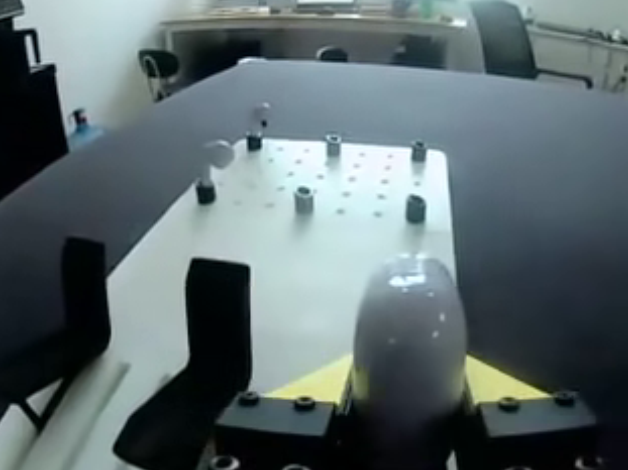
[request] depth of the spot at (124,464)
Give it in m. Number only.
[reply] 0.109
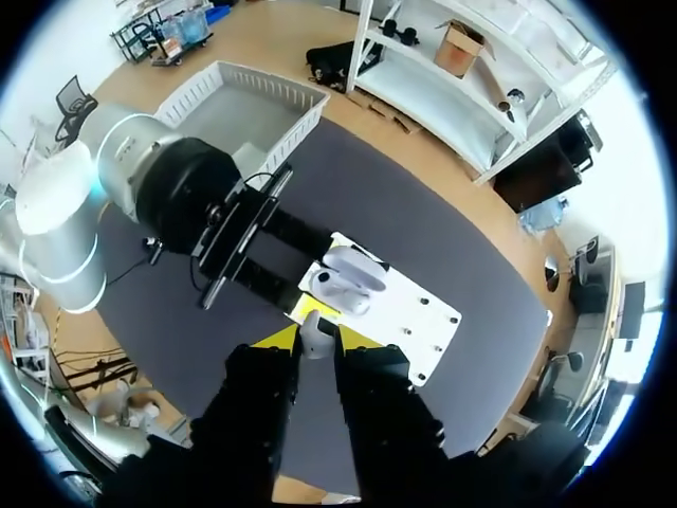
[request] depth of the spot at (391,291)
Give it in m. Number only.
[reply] 0.356
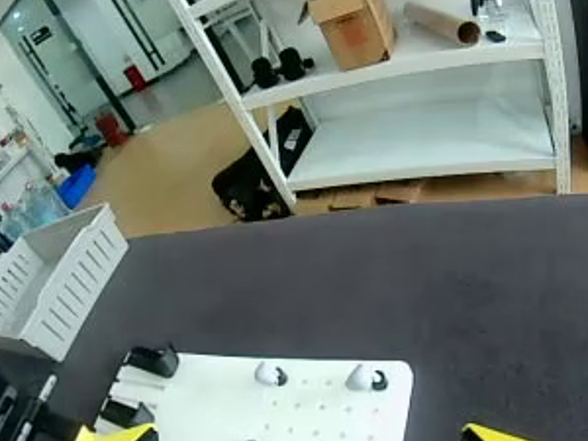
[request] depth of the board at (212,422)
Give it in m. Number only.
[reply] 0.299
